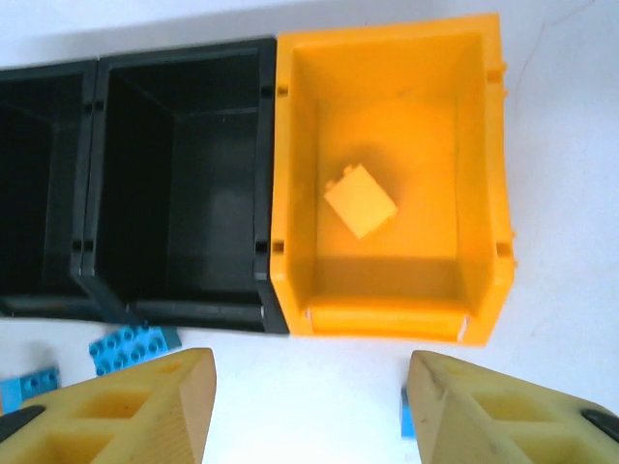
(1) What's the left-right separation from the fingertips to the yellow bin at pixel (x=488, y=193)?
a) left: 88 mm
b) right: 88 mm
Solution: b
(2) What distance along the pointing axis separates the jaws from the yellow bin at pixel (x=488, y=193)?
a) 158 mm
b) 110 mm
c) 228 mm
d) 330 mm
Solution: b
